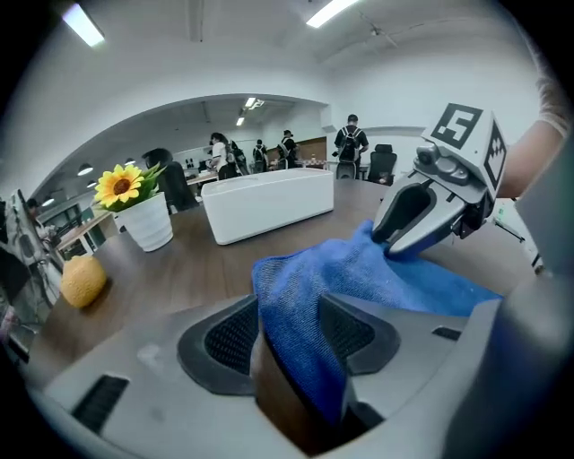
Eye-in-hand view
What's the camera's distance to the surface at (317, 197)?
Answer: Roughly 26.8 centimeters.
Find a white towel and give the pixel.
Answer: This photo doesn't show any white towel.
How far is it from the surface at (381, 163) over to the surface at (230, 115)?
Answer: Roughly 525.1 centimeters.
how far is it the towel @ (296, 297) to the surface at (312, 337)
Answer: Roughly 3.7 centimeters.
